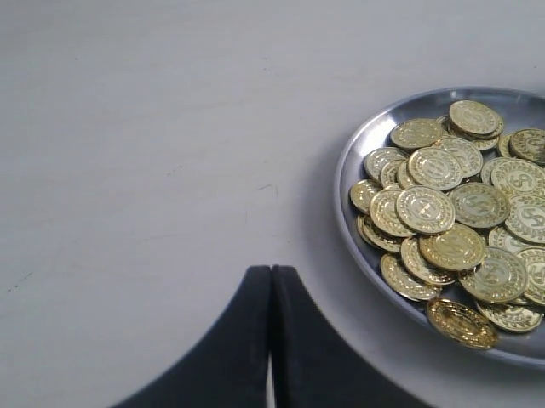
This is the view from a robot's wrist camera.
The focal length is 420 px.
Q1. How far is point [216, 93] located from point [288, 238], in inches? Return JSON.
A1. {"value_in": 6.3}

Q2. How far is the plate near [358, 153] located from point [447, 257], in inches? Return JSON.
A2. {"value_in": 3.6}

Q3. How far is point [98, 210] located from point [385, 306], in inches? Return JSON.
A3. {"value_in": 7.7}

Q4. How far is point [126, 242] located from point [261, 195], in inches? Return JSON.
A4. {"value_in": 3.6}

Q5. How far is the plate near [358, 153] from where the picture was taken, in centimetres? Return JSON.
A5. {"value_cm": 28.5}

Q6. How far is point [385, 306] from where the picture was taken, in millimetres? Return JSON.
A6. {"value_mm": 224}

